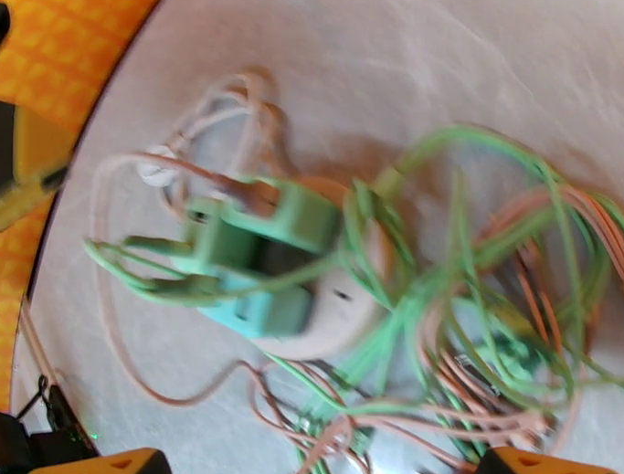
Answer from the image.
### depth from camera for the round white outlet hub located at <347, 310>
In mm, please. Tell me briefly.
About 187 mm.

### depth from camera for the spot at <249, 422>
In mm, please. Tell me briefly.
About 237 mm.

### depth from camera for the spot at <576, 119>
In mm, please. Tell me briefly.
About 172 mm.

### depth from camera for the spot at <371, 159>
In mm, please. Tell me briefly.
About 233 mm.

### depth from camera for the spot at <269, 81>
In mm, please. Tell me briefly.
About 291 mm.

### depth from camera for the spot at <604, 449>
In mm, please. Tell me briefly.
About 129 mm.

